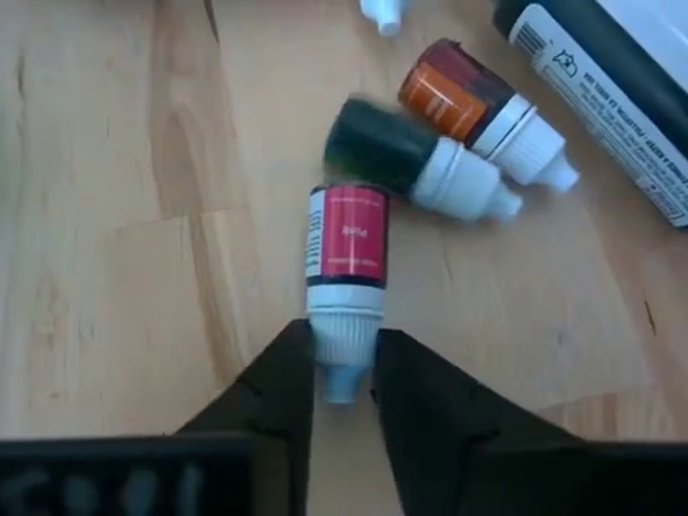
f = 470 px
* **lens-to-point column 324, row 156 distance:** 5 inches
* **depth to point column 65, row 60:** 5 inches
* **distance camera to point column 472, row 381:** 3 inches
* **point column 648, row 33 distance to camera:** 4 inches
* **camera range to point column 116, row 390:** 4 inches
